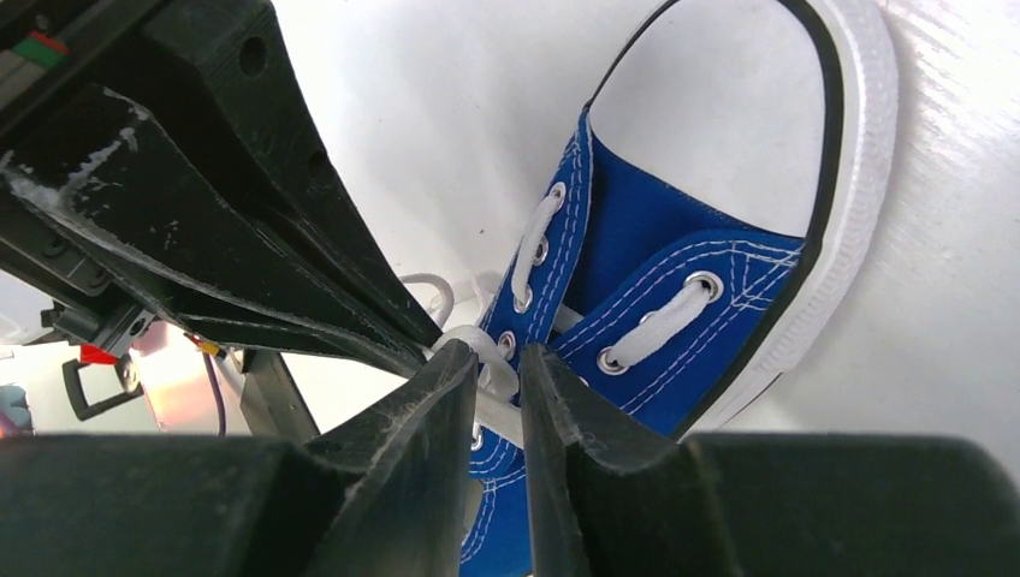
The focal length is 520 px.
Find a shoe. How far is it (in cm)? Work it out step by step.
Location: (685, 265)
Endpoints: (577, 129), (860, 262)
Apparent span = sqrt((860 - 577)**2 + (262 - 129)**2) = 313 px
Physical span ~ 8.1 cm
Distance from the camera = focal length * physical span / apparent span = 520 * 8.1 / 313 = 13.5 cm
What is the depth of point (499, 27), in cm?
21.7
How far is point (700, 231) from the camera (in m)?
0.129
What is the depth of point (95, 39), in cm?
8.6
